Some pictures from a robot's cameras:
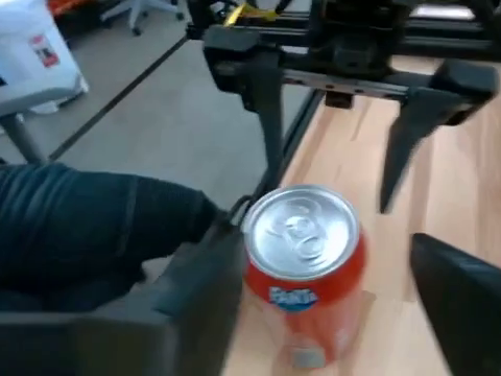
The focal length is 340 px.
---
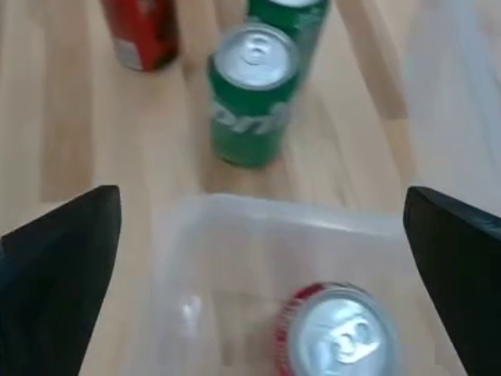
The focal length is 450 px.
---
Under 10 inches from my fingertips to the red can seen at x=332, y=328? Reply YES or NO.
YES.
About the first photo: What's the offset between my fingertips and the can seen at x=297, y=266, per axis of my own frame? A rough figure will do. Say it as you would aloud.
Zero inches to the left, one inch down, one inch forward.
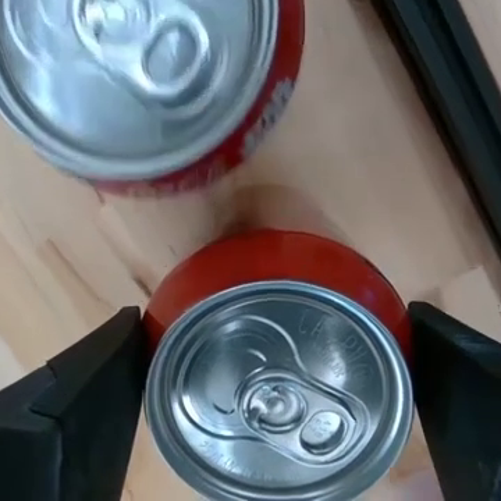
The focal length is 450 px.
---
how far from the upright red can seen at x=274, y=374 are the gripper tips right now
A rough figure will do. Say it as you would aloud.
One inch.
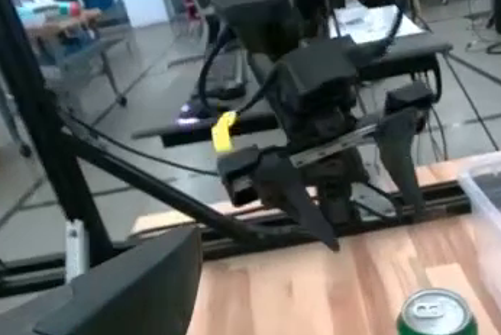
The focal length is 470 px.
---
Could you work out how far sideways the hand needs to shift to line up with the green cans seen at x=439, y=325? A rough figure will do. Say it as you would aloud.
Three inches to the right.
